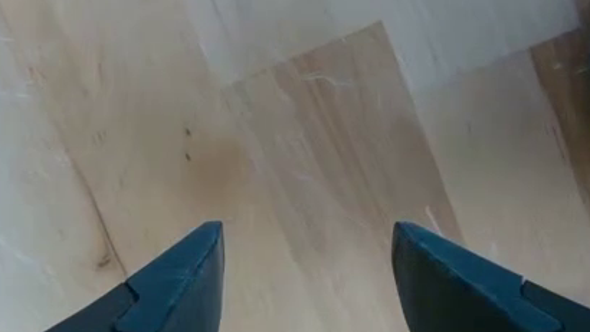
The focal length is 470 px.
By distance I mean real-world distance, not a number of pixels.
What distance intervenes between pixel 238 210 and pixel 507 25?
8.2 centimetres

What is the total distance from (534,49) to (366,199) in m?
0.06

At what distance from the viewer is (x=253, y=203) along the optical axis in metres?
0.12

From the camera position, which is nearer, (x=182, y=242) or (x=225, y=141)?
(x=182, y=242)

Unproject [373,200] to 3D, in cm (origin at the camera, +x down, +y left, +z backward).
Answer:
(0.9, -2.0, -12.4)

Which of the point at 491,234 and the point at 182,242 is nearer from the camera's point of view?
the point at 182,242

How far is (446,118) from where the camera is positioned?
0.394 feet

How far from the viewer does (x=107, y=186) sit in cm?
12.4

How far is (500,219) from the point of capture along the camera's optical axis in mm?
126

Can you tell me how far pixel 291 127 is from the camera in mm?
120

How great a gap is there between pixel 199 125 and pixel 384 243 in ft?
0.19

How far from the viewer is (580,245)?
12.8 centimetres

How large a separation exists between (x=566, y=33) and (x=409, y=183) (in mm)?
52

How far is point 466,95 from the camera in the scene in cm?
11.9

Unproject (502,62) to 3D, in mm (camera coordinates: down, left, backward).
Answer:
(-26, -51, -117)

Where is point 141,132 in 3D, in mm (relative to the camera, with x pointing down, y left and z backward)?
(-9, 40, -121)

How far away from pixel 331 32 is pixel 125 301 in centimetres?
8.0

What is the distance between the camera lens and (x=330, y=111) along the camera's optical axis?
120 millimetres

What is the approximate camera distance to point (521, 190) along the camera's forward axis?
12.4cm

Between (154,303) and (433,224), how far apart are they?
3.28 inches

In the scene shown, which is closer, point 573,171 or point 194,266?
point 194,266
